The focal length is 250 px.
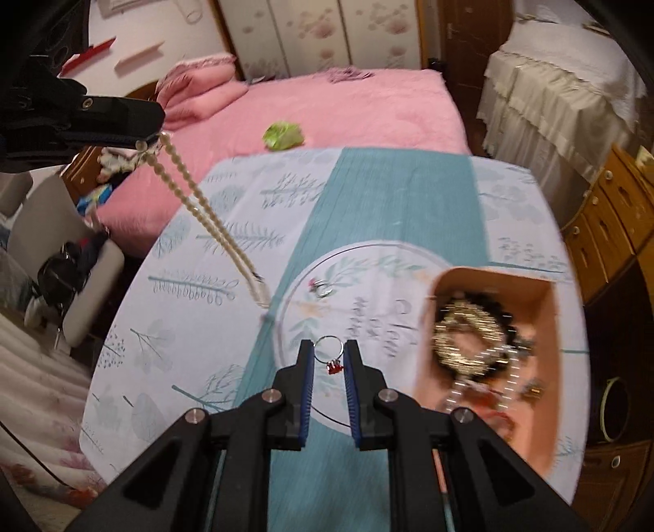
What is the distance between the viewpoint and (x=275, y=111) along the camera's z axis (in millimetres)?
1010

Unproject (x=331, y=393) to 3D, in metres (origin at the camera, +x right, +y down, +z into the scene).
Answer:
(0.003, 0.098, 0.204)

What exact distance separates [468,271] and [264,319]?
0.205 meters

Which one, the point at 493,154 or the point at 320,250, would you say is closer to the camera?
the point at 320,250

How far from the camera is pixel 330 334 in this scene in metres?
0.235

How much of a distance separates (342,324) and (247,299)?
0.368 ft

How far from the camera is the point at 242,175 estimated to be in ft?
1.421

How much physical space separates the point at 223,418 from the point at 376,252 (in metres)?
0.238

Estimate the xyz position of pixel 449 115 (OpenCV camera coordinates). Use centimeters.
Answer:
(46.4, -63.4, 71.5)

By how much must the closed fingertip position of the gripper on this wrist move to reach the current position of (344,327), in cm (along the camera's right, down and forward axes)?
(1.5, 0.7, 10.6)

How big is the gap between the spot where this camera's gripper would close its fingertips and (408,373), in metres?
0.108

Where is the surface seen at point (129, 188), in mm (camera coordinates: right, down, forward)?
(-1033, -486, 933)

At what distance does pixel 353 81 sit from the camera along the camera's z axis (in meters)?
1.165

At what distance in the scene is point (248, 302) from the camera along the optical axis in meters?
0.271

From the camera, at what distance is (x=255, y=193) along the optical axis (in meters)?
0.386

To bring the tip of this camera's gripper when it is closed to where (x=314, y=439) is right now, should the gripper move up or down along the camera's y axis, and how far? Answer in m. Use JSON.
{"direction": "down", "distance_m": 0.098}

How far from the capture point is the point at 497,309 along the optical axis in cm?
19.9

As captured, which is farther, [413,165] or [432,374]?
[413,165]

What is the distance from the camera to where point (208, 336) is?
256 mm

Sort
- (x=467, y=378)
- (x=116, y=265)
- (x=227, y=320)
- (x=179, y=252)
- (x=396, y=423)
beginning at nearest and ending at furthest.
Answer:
(x=396, y=423)
(x=467, y=378)
(x=227, y=320)
(x=179, y=252)
(x=116, y=265)

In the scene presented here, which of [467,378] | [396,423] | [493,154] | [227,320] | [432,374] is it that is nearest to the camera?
[396,423]

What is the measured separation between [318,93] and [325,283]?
1.329 meters

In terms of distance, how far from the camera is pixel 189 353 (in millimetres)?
248

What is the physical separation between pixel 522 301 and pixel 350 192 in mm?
262

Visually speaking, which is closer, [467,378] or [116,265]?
[467,378]

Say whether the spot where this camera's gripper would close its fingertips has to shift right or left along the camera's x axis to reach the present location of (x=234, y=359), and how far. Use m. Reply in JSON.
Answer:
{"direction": "left", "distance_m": 0.097}

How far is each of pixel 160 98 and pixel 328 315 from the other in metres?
2.111
